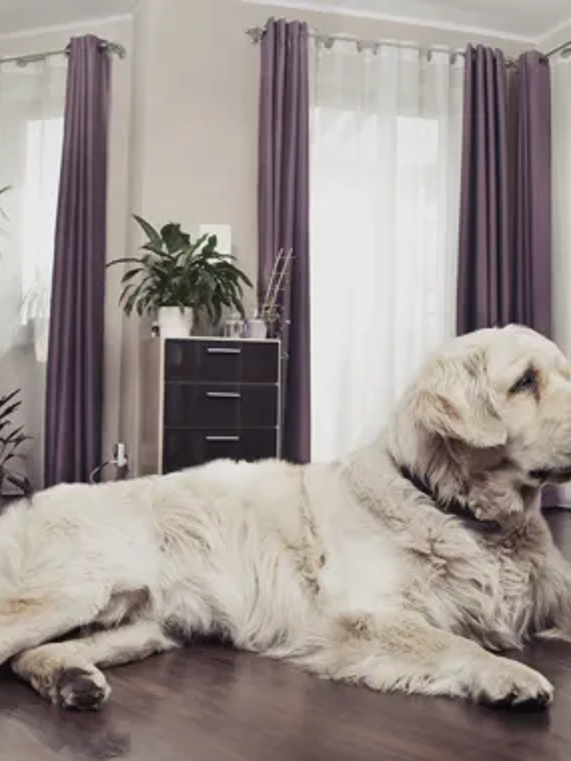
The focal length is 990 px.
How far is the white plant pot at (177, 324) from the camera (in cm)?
568.0
